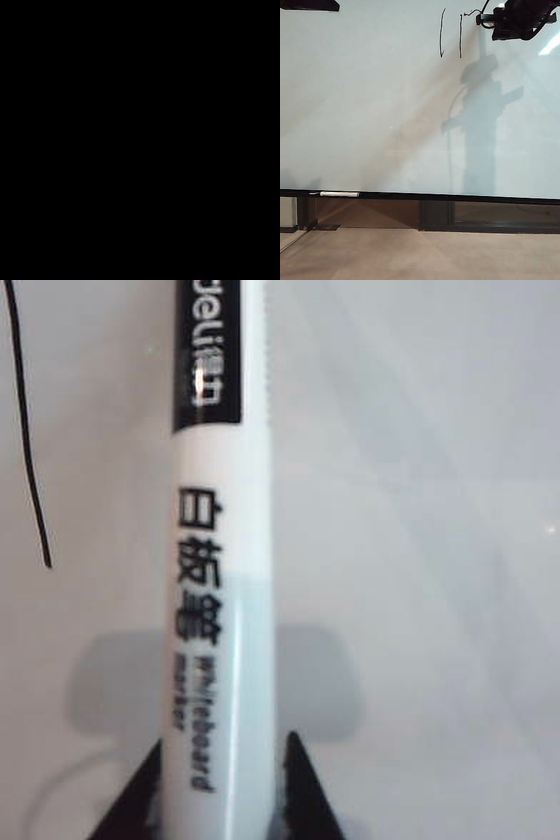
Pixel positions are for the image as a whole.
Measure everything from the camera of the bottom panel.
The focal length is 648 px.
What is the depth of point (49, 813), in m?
0.25
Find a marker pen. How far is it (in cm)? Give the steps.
Pixel: (217, 513)
Endpoints: (175, 497), (272, 497)
Apparent size = 272 - 175 = 97 px
Actual size ≈ 1.4 cm
Distance = focal length · actual size / apparent size = 648 · 1.4 / 97 = 9.4 cm
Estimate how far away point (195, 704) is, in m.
0.08
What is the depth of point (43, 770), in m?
0.23
